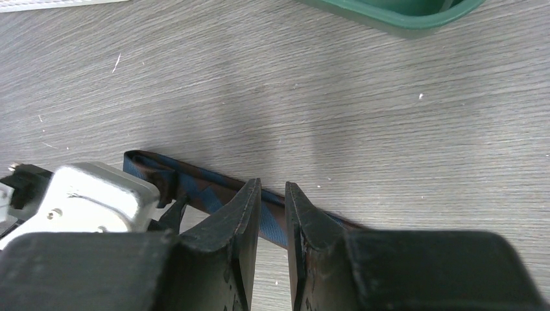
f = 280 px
Where should a robot be, right or left of the fabric at <180, 179>, to push it away from the side edge of the picture it's nearest?
left
Which way, left or right, should the robot turn its wrist to bring the green divided tray at <411, 19> to the middle of the picture?
right
In a horizontally flipped, selfie-style version of this photo, is the green divided tray at <411, 19> on the left or right?
left
